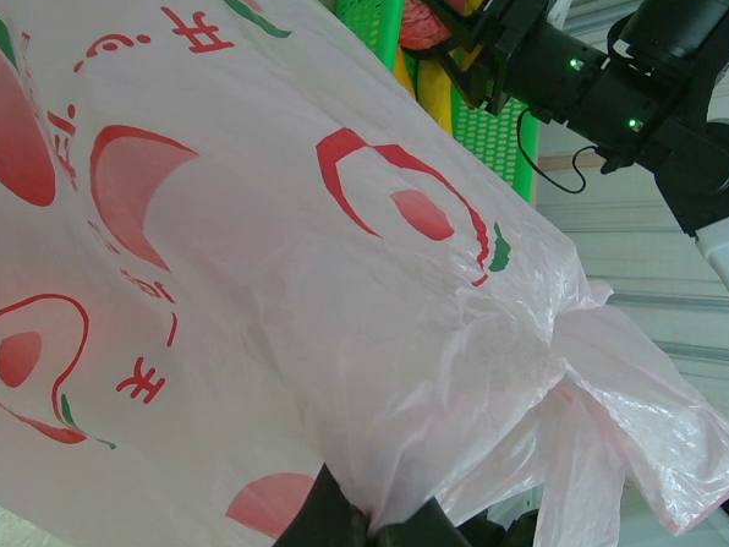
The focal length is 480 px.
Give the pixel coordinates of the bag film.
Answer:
[280, 286]

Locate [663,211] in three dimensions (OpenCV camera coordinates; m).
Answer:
(0.456, -0.095, 0.723)

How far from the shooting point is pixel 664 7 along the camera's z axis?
0.311 meters

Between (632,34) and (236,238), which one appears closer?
(236,238)

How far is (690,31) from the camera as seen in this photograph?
30.5 centimetres

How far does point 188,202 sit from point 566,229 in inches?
31.99

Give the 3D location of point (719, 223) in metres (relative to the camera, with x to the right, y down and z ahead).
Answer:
(0.239, -0.034, 0.319)

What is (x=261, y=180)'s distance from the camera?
0.335ft

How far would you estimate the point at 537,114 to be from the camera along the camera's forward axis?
1.215 ft

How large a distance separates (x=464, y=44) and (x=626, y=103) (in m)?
0.123

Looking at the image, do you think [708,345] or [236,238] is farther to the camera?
[708,345]

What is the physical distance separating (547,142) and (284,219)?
0.835 meters

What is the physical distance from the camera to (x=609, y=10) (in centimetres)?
75.8

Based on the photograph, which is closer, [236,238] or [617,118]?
[236,238]

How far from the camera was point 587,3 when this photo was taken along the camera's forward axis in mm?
770

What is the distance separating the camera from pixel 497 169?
1.718 ft

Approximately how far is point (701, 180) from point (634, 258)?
47.5 cm

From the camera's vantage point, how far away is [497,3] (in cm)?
33.5
